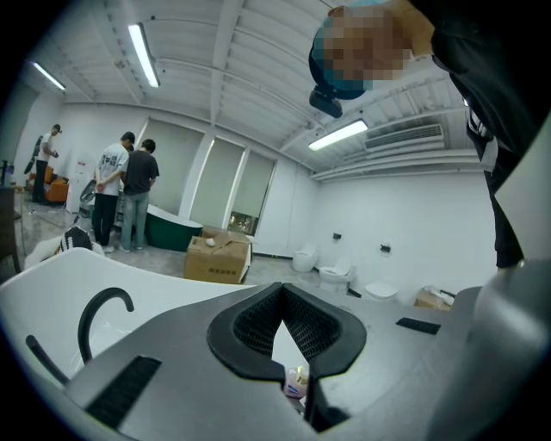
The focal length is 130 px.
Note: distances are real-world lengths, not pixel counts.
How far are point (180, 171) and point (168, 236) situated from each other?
141.6cm

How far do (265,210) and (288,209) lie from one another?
647 millimetres

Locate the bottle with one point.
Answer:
(294, 384)

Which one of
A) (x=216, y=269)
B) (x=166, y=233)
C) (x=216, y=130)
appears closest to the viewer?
(x=216, y=269)

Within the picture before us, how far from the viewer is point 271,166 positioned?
323.8 centimetres

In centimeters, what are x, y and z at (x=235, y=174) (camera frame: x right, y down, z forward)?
(-98.4, -105.5, 287.1)

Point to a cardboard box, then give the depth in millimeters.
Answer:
(218, 258), 1458 millimeters

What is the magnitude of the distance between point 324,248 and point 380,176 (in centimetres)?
209.9

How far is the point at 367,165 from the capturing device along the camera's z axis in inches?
83.98

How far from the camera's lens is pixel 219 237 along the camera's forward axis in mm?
1793

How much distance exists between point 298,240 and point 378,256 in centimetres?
207.4

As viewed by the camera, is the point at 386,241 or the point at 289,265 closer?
the point at 386,241

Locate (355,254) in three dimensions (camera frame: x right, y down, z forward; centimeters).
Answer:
(159.6, 71.6, 236.5)

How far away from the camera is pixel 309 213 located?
369.9cm

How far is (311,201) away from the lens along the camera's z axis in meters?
3.70

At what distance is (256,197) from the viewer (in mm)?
3168

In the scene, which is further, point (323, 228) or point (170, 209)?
point (323, 228)

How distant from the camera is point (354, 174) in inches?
106.96

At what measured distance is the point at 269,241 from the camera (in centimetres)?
332.2
